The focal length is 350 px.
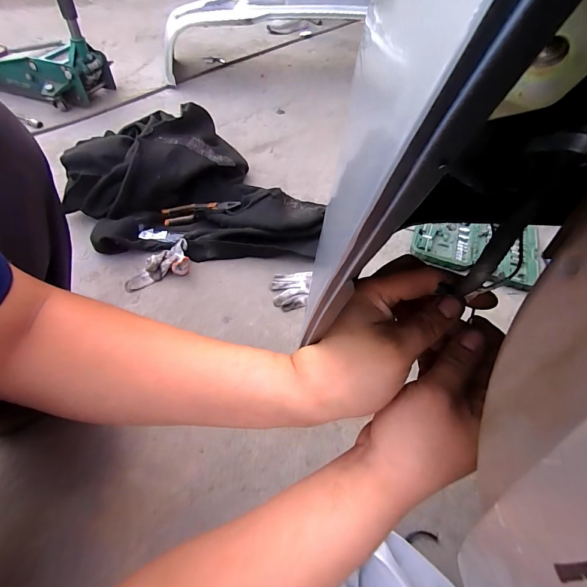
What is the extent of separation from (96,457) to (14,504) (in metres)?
0.13

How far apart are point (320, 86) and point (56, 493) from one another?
1.67 m

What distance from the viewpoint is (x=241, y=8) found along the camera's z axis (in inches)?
54.66

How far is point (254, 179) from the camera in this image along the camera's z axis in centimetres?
112.3

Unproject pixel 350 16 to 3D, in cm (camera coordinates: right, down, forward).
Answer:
(23.0, -111.5, 140.1)

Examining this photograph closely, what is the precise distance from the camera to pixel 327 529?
225mm

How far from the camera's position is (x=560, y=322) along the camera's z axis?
11.9 centimetres

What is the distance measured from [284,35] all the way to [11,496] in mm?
2360

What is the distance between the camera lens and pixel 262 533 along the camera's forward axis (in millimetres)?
242

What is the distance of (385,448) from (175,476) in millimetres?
471

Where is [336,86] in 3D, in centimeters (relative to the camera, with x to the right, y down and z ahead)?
(18.7, -90.4, 151.9)

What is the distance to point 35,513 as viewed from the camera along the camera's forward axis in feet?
1.81

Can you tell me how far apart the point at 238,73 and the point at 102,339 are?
1.73 meters

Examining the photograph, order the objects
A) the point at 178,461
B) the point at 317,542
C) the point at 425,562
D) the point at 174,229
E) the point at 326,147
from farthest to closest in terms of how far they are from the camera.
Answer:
the point at 326,147 → the point at 174,229 → the point at 178,461 → the point at 425,562 → the point at 317,542

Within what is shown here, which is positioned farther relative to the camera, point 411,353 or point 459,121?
point 411,353

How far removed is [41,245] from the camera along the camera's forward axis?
40.3 centimetres

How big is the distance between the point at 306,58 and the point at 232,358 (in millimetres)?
2034

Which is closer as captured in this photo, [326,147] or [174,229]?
[174,229]

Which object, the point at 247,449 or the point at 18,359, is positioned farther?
the point at 247,449

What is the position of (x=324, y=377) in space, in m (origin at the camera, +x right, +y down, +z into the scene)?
(0.021, 0.057, 0.237)

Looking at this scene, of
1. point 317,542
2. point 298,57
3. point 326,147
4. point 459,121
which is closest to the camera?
point 459,121

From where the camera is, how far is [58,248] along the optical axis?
414mm

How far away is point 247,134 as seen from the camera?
1.33m
